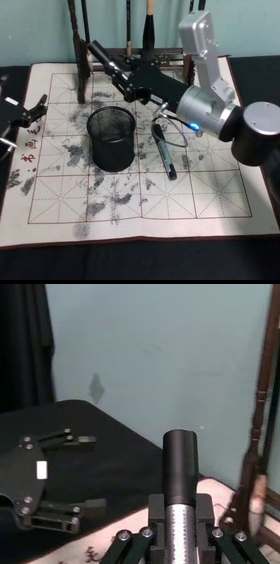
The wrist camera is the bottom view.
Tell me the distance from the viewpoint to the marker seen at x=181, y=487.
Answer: About 16.0cm
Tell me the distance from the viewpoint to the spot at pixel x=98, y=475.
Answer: About 54.1cm
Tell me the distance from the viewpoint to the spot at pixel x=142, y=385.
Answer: About 63.0cm
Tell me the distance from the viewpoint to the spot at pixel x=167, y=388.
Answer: About 57.1cm
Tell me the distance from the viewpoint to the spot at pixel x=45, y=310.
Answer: About 85.9cm
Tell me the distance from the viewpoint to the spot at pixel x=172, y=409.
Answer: About 57.7cm
